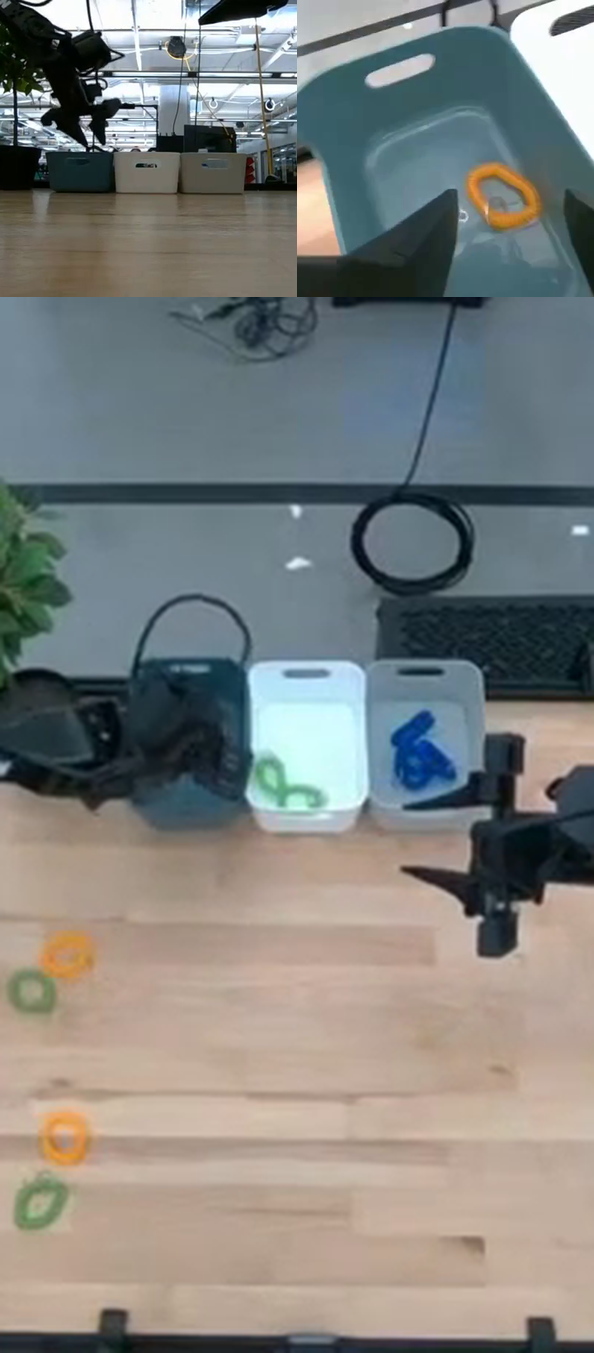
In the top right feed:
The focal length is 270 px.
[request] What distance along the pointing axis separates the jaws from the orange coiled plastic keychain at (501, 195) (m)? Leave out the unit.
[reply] 0.082
